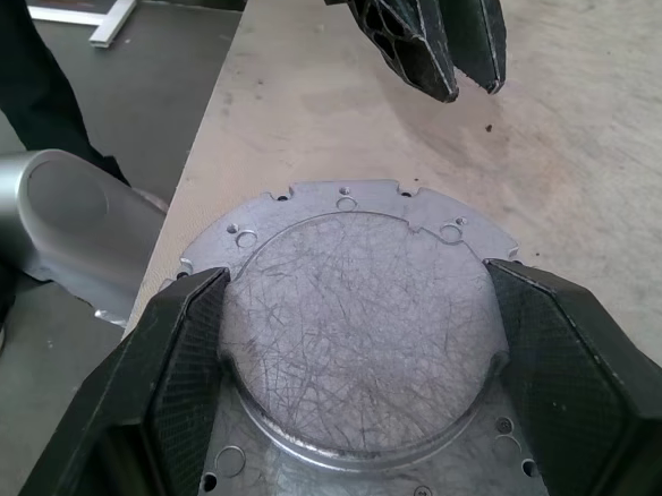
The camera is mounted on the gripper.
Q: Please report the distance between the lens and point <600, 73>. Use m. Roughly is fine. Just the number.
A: 0.21
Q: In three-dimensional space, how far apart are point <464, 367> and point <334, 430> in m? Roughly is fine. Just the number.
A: 0.03
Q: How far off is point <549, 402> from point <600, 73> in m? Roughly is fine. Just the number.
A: 0.20
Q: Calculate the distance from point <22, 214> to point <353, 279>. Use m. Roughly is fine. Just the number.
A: 0.26
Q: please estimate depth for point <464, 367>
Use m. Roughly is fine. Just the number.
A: 0.09
